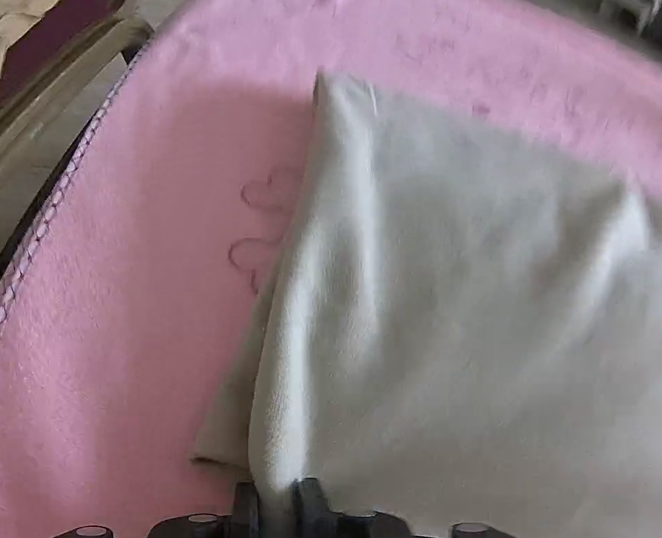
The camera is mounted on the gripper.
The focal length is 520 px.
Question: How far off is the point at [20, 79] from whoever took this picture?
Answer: 23.5 centimeters

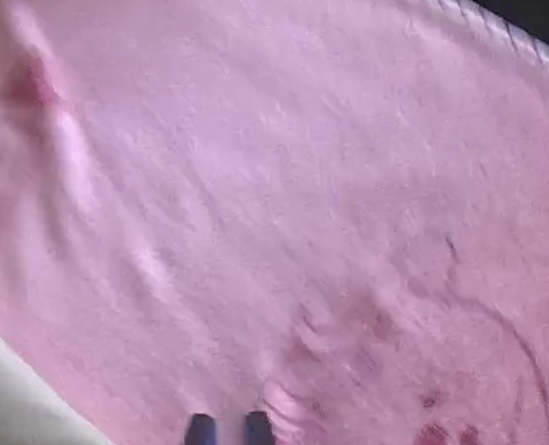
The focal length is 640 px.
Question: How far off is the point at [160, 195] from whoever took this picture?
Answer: 22.1 centimeters

